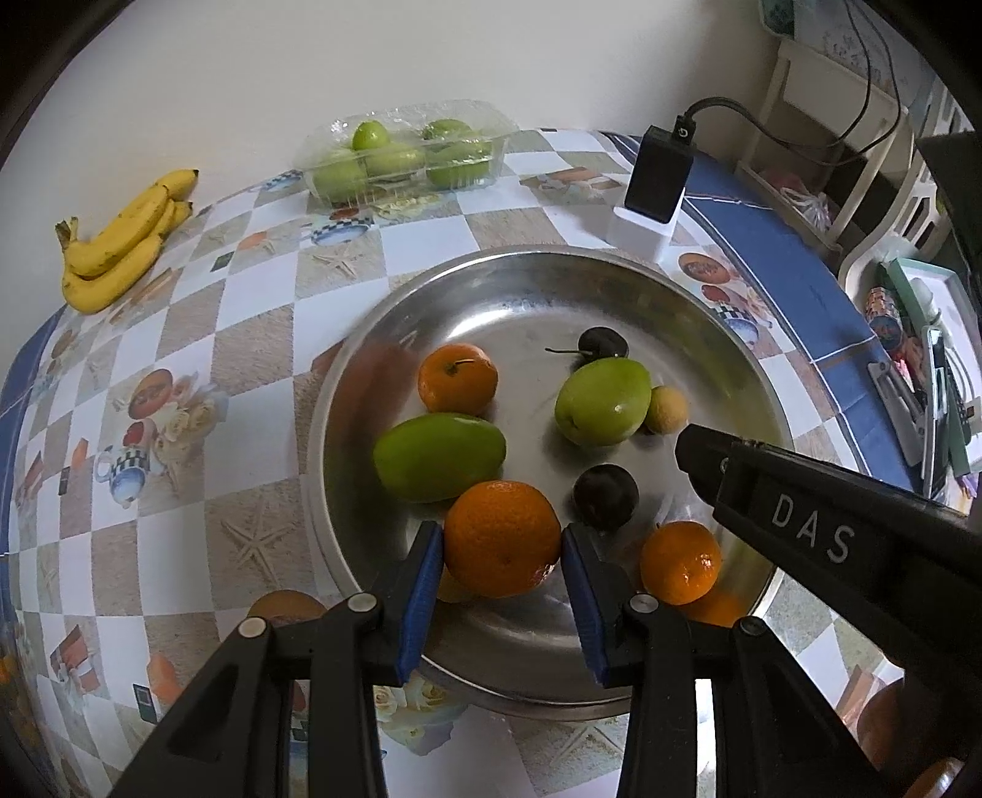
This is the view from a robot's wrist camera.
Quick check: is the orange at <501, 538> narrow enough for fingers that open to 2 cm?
No.
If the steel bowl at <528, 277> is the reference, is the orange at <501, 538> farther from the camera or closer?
closer
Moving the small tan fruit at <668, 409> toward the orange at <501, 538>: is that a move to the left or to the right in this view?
left
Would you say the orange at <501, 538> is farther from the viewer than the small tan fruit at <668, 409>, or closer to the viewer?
closer
